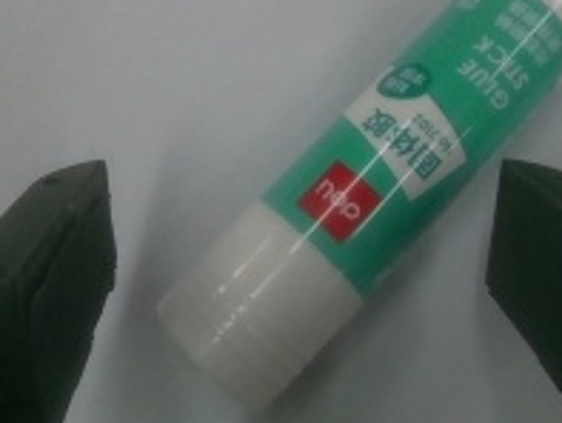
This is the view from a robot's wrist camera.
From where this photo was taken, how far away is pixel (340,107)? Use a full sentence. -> The distance between the lens and pixel (340,107) is 12.8 centimeters.
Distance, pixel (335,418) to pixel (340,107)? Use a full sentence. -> The distance of pixel (335,418) from pixel (340,107) is about 6.1 centimeters.
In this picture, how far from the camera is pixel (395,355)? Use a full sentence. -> Pixel (395,355) is at a depth of 12.3 centimeters.
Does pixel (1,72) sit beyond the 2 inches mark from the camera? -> Yes.
